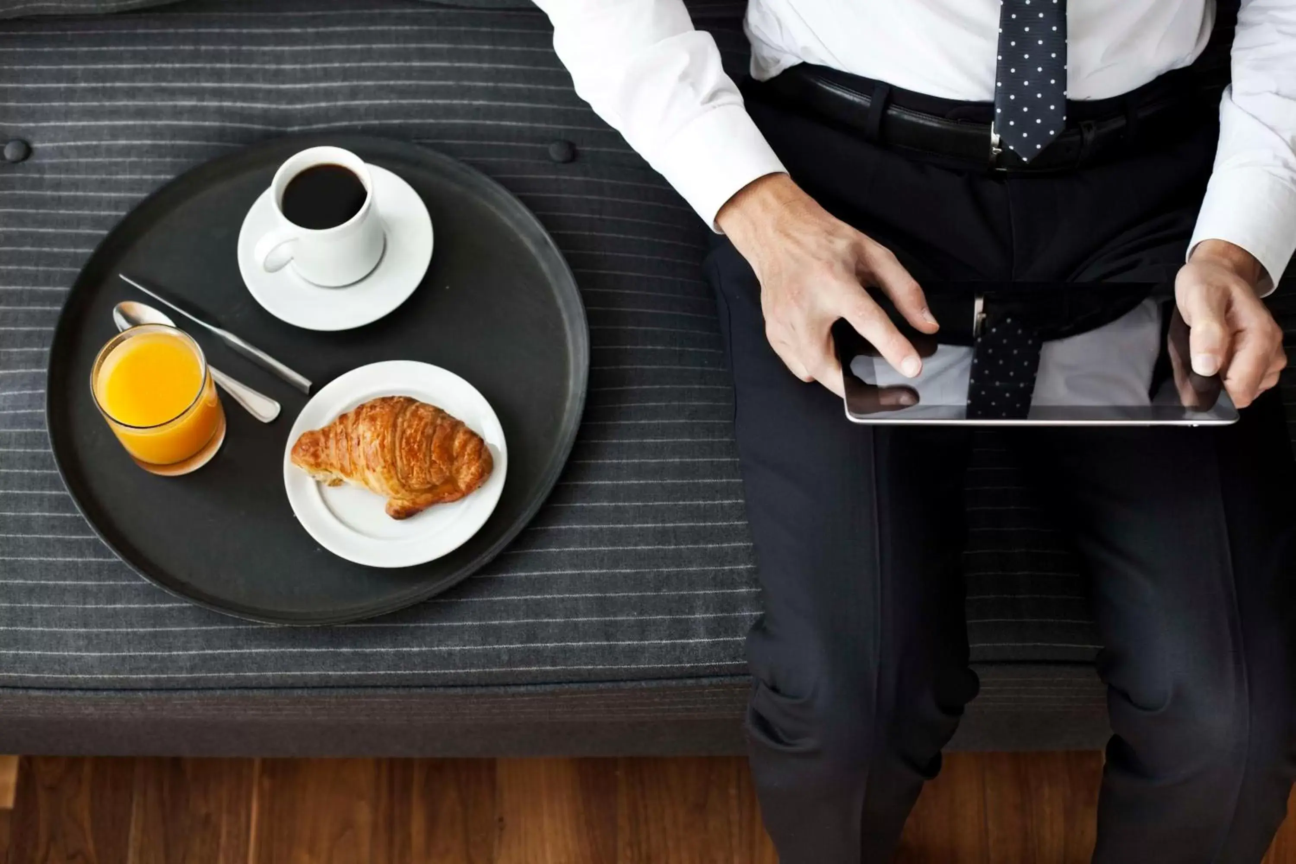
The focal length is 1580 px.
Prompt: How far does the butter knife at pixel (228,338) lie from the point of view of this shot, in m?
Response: 1.123 metres

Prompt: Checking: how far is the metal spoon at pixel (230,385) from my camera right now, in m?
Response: 1.110 metres

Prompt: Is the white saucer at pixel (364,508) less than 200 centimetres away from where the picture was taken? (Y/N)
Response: Y

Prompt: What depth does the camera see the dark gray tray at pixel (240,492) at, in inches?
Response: 43.6 inches

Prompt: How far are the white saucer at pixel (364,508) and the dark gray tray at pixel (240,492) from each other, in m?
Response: 0.091 metres

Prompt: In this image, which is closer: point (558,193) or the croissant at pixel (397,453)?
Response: the croissant at pixel (397,453)

